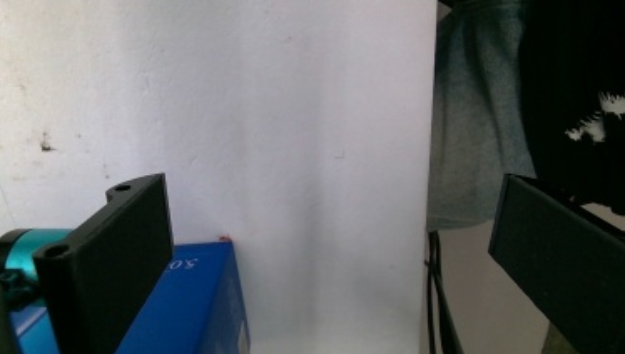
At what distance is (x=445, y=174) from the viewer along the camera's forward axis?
1.216 ft

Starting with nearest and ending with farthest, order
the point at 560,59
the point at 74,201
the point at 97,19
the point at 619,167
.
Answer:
the point at 97,19 < the point at 74,201 < the point at 560,59 < the point at 619,167

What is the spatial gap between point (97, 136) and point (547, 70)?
0.359 meters

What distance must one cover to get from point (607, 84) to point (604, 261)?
303mm

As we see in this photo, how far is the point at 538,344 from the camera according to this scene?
113.9cm

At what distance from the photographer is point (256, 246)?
0.268 metres

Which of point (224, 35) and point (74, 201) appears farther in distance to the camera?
point (74, 201)

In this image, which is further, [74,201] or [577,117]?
[577,117]

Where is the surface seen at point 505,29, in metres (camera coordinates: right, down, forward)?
(0.171, -0.132, 0.329)

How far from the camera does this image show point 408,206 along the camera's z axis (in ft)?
0.862

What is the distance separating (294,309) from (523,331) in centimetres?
112.1

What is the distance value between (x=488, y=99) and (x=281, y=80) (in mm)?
225

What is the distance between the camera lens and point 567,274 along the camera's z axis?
78 mm

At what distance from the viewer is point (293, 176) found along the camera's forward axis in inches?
9.92

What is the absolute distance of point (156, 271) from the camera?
0.092 m

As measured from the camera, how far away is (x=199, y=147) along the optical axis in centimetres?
24.2

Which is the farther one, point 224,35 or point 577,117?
point 577,117

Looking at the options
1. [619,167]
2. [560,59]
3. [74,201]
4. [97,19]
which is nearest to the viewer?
[97,19]

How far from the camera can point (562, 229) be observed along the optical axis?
0.079 m

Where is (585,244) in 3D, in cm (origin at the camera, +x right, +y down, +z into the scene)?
(5.4, 1.3, 7.3)

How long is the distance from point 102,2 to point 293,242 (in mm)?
197

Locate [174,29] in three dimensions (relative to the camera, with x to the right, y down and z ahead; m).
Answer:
(-0.084, -0.090, 0.218)

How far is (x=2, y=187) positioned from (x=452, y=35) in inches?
16.01
